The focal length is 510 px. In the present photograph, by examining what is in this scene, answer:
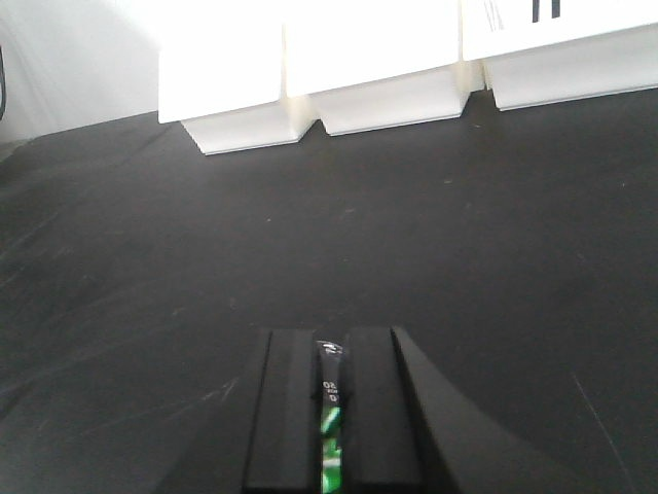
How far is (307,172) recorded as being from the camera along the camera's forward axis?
0.435 meters

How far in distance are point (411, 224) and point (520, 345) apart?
0.118 meters

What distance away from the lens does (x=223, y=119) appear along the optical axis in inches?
20.11

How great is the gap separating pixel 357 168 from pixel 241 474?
1.154 ft

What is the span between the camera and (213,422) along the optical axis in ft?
0.263

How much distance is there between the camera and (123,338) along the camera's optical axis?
0.327 metres

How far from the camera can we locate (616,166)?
0.295 meters

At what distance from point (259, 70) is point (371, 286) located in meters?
0.268

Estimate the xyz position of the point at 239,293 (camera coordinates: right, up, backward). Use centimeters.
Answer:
(-5.7, -4.0, -32.3)

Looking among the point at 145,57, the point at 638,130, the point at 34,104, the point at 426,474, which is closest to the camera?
the point at 426,474

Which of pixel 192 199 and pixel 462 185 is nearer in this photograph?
pixel 462 185

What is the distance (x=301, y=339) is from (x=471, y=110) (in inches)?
14.16

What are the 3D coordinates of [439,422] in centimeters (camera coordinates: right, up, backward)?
(1.7, -2.9, -7.8)

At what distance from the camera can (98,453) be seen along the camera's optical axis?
0.252 m

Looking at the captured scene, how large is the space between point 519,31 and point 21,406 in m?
0.394

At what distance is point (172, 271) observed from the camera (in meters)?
0.377

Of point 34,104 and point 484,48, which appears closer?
point 484,48

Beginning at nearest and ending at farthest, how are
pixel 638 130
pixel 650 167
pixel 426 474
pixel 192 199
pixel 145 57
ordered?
pixel 426 474 < pixel 650 167 < pixel 638 130 < pixel 192 199 < pixel 145 57

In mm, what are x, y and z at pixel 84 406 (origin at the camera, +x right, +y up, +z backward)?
(-135, -97, -285)

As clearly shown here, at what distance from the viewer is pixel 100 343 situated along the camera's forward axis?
33.2 cm

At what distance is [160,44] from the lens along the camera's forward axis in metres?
0.756

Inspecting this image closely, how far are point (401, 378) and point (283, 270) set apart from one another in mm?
233
